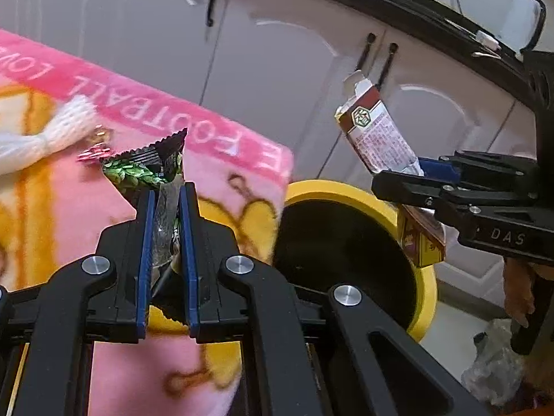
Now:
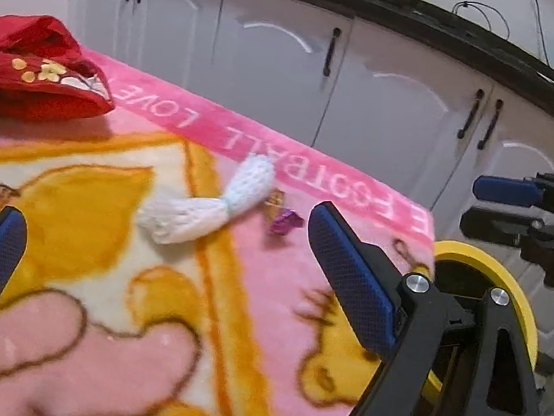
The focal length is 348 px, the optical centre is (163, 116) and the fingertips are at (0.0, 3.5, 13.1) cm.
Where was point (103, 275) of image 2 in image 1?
out of view
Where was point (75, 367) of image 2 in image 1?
out of view
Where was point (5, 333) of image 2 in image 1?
out of view
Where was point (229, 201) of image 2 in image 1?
[45, 137]
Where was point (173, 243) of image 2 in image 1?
out of view
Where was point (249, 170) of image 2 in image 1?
[66, 109]
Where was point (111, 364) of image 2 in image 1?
out of view
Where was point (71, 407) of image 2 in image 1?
out of view
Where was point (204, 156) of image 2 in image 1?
[45, 102]
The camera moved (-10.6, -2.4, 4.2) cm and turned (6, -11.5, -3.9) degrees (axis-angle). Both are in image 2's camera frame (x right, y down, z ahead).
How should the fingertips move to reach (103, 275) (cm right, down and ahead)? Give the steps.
Match in image 1: out of view, so can't triangulate
Depth by eye ≈ 23.8 cm
Right of the camera ≈ -4.5 cm
Down from the camera ≈ 11.8 cm
Offset = (right, down, depth) - fingertips = (-4.5, 11.8, 23.8) - (0.0, 3.5, 13.1) = (-4.5, 8.3, 10.7) cm
Between the fingers? no
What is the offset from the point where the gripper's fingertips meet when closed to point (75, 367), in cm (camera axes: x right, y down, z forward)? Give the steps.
Match in image 1: out of view, so can't triangulate
Depth by eye ≈ 16.9 cm
Right of the camera ≈ -5.4 cm
Down from the camera ≈ 15.5 cm
Offset = (right, down, depth) - fingertips = (-5.4, 15.5, 16.9) - (0.0, 3.5, 13.1) = (-5.4, 12.0, 3.8) cm
Between the fingers? no
